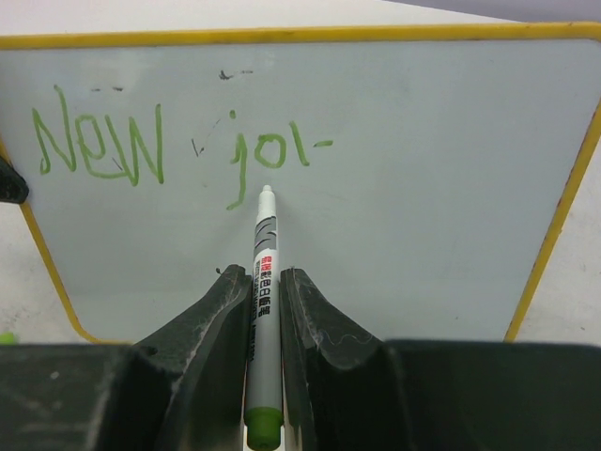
From the viewpoint of this photo, the spot at pixel <598, 296> is 33 centimeters away.
Between the spot at pixel <510, 136> and the spot at pixel <454, 298>, the one lying at greater depth is the spot at pixel <454, 298>.
Seen from the camera, the whiteboard seen at <404, 188> lies at a depth of 21 centimeters.
